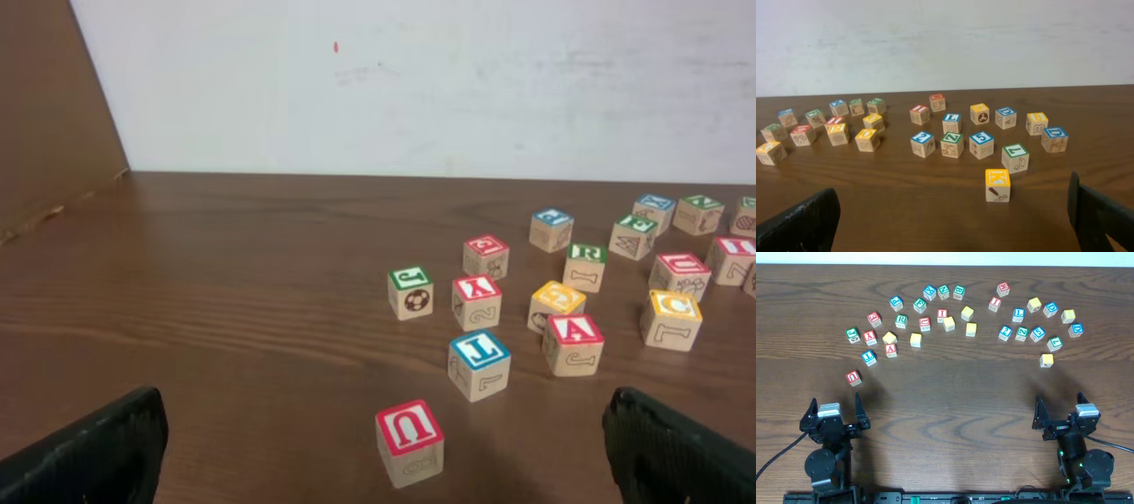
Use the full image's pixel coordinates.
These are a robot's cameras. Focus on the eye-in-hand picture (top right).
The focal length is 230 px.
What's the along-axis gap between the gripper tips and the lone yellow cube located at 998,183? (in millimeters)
Approximately 156 mm.
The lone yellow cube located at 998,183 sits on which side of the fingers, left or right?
Right.
